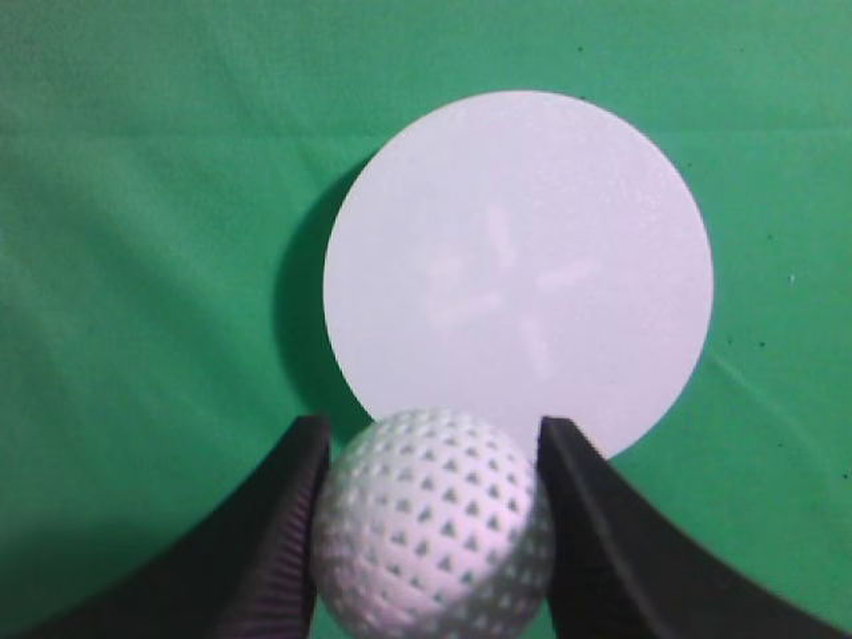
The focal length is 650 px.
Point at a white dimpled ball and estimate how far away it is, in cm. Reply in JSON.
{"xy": [433, 545], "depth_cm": 8.9}
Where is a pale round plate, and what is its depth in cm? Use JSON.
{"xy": [519, 265], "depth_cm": 20.5}
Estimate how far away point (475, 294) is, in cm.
20.7
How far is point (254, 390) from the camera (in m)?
0.224
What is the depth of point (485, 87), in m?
0.212
